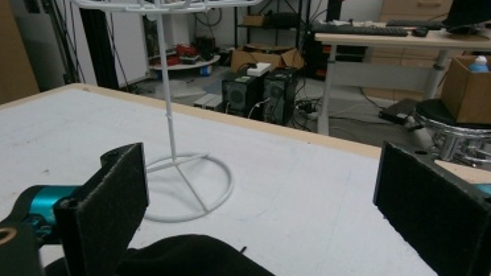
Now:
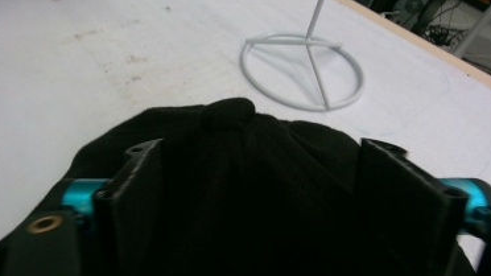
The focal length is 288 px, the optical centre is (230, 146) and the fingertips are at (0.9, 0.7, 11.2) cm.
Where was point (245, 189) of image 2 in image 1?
out of view
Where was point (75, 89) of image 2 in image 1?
out of view
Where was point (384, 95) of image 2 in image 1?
[252, 182]
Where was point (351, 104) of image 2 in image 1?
[227, 199]
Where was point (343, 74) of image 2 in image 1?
[216, 176]
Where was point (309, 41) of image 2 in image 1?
[176, 161]
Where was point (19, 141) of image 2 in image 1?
out of view
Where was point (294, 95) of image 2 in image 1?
[177, 210]
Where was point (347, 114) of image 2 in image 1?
[226, 209]
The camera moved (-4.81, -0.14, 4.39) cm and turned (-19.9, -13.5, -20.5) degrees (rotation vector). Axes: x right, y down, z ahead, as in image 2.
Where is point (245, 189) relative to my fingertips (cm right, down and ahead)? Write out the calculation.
Match in image 1: out of view, so can't triangulate
Estimated depth ≈ 12.6 cm
Right of the camera = (x - centre x) · depth / focal length = (245 - 230) · 12.6 / 288 = 0.7 cm
Down from the camera = (y - centre y) · depth / focal length = (189 - 146) · 12.6 / 288 = 1.9 cm
From the fingertips = (right, down, depth) - fingertips = (0.7, 1.9, 12.6) - (0.9, 0.7, 11.2) = (-0.2, 1.2, 1.4) cm
Would the fingertips close on that exact spot? maybe
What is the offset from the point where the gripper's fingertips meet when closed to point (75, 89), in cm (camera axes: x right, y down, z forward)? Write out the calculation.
Match in image 1: out of view, so can't triangulate
Estimated depth ≈ 26.0 cm
Right of the camera = (x - centre x) · depth / focal length = (75 - 230) · 26.0 / 288 = -14.0 cm
Down from the camera = (y - centre y) · depth / focal length = (89 - 146) · 26.0 / 288 = -5.1 cm
From the fingertips = (right, down, depth) - fingertips = (-14.0, -5.1, 26.0) - (0.9, 0.7, 11.2) = (-14.9, -5.8, 14.8) cm
Would the fingertips close on that exact spot? no
